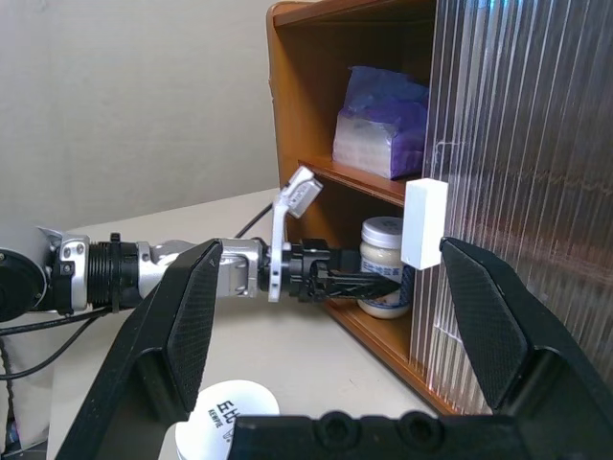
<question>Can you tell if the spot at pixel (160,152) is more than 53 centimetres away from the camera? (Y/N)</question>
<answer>Y.</answer>
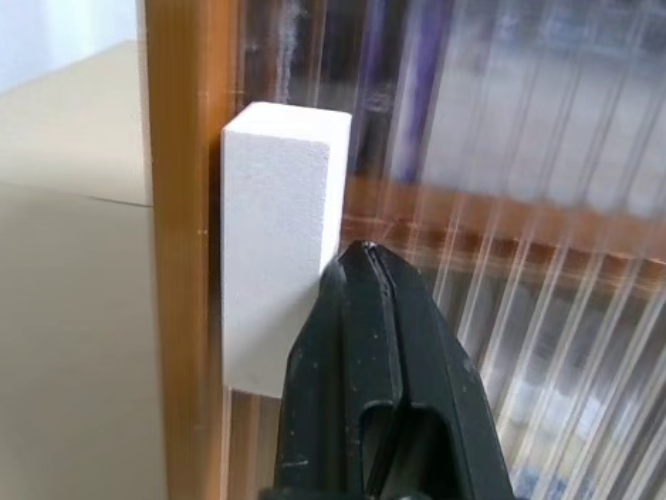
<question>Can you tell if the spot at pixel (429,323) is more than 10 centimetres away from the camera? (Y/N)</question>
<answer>N.</answer>
